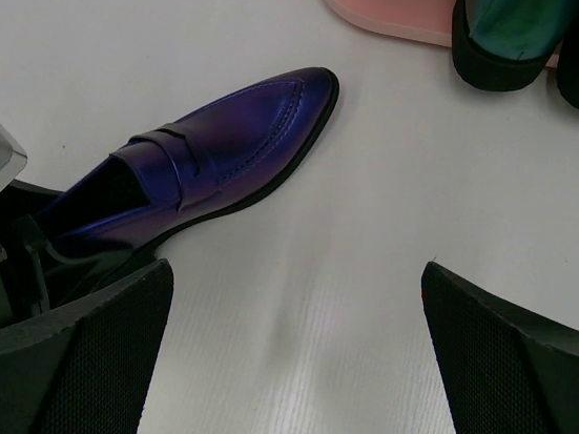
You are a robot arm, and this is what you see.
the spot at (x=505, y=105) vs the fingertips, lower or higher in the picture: higher
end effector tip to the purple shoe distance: 18.5 cm
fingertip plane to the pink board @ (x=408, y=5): 31.6 cm
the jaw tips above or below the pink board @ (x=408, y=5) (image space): below
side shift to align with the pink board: right 9.9 cm
